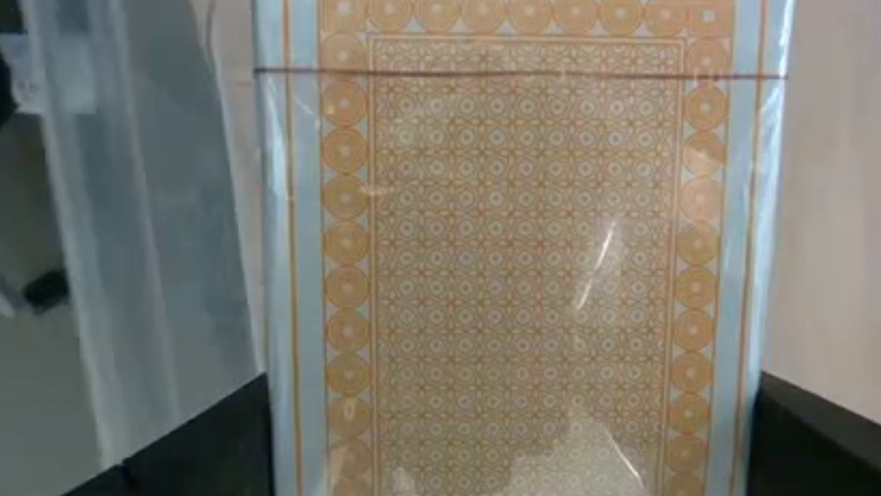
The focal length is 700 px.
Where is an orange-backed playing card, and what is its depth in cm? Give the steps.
Location: (521, 230)
Edge pixels: (267, 258), (770, 258)
Span in the image = 770 − 267 = 503 px
Real span ≈ 6.4 cm
Distance from the camera = focal length × real span ÷ span in the image = 700 × 6.4 ÷ 503 = 8.9 cm
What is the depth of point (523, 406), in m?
0.091
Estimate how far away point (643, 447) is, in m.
0.093
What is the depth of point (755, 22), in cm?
8.4
